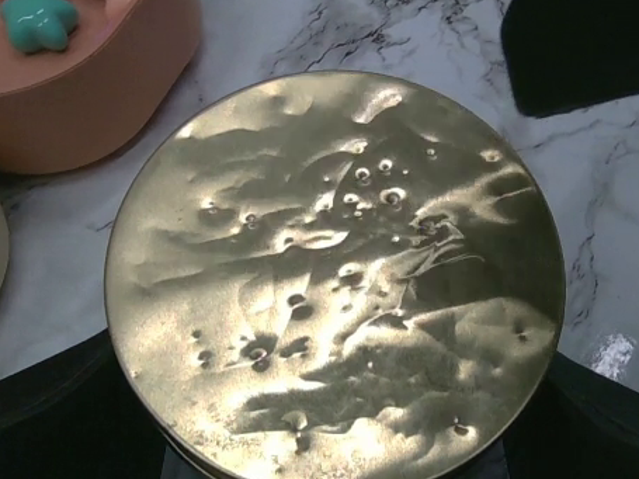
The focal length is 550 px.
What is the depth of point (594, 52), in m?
0.062
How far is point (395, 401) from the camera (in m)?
0.088
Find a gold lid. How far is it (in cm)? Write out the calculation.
Location: (334, 271)
Endpoints: (158, 419), (512, 153)
Size in the image = √((512 − 158)² + (419 − 153)²) = 443 px
Actual size ≈ 8.0 cm
Depth = focal length × actual size / size in the image = 550 × 8.0 / 443 = 9.9 cm
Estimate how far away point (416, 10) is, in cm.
21.5
